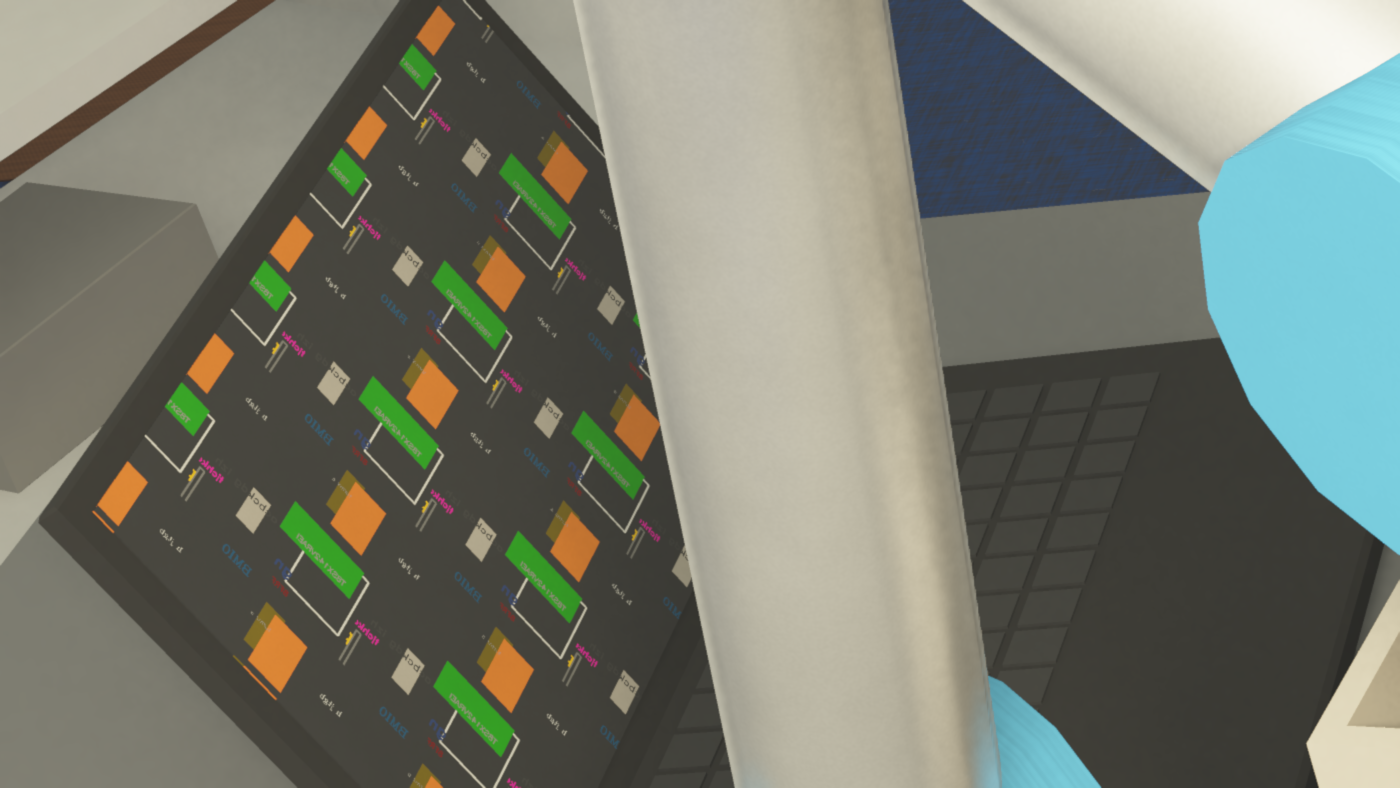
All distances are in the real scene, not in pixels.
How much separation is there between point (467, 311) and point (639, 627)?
10.6 cm

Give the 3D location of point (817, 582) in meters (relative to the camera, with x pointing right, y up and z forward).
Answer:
(0.021, -0.033, 0.760)

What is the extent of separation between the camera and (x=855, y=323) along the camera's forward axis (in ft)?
2.388

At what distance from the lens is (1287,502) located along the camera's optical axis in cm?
126.2

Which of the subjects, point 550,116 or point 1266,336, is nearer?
point 1266,336

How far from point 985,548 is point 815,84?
60.6 cm

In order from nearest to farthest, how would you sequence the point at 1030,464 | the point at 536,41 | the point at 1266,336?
the point at 1266,336, the point at 1030,464, the point at 536,41

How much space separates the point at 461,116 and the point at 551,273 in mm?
55

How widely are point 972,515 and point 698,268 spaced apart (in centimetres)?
59.6

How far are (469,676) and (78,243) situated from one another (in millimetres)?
779

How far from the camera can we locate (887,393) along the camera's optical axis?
74.1 cm

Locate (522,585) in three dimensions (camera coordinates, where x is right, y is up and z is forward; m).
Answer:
(-0.051, -0.055, 1.244)

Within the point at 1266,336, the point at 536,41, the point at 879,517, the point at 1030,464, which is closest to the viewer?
the point at 1266,336

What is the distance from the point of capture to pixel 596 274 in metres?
1.339

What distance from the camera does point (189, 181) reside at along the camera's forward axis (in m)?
2.112

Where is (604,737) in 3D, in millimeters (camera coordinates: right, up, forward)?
(-27, -98, 1240)

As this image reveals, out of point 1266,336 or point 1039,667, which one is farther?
point 1039,667

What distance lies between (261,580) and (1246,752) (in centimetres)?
26.7

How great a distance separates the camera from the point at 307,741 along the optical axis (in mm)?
1149

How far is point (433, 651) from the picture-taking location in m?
1.202

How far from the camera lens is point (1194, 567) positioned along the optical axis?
1.248 meters

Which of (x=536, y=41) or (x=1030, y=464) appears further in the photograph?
(x=536, y=41)

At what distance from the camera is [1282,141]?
1.793 ft
